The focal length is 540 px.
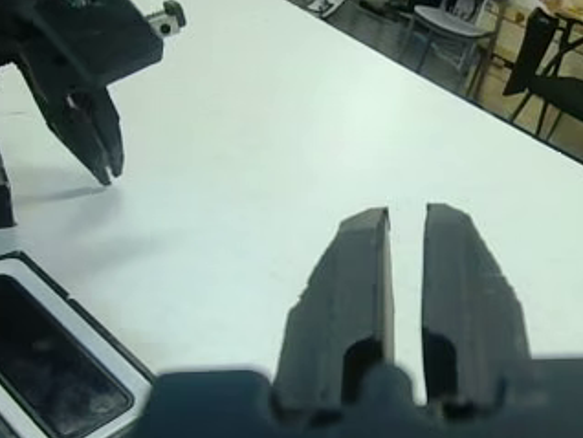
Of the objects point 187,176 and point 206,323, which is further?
point 187,176

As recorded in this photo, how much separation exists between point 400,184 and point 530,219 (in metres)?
0.12

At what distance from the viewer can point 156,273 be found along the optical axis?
298mm

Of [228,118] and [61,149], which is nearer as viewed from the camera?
[61,149]

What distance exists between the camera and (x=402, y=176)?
448 millimetres

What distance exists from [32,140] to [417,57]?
9.974ft

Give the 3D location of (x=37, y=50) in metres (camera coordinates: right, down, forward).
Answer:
(-0.116, -0.078, 0.285)

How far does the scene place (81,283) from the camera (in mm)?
284

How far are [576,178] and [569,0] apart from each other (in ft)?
8.60

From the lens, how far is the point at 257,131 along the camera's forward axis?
46.0 centimetres

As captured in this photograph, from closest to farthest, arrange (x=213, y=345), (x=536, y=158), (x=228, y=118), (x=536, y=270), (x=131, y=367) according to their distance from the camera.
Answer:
1. (x=131, y=367)
2. (x=213, y=345)
3. (x=536, y=270)
4. (x=228, y=118)
5. (x=536, y=158)

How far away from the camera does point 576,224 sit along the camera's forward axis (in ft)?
1.46

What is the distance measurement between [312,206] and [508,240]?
0.15 metres

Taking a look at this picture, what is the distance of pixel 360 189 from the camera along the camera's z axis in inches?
16.41

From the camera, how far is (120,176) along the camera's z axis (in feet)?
1.20

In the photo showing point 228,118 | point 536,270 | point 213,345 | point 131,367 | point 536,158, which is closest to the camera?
point 131,367

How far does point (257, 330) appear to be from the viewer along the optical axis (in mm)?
277

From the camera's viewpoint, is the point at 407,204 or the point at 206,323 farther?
the point at 407,204

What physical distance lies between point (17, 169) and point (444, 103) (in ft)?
1.48

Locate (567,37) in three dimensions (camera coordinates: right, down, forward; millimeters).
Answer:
(1257, -844, 2346)

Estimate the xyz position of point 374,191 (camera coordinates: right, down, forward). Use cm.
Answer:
(6.4, -2.2, 41.9)

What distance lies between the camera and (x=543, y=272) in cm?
37.3

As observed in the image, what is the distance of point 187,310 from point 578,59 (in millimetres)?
2822
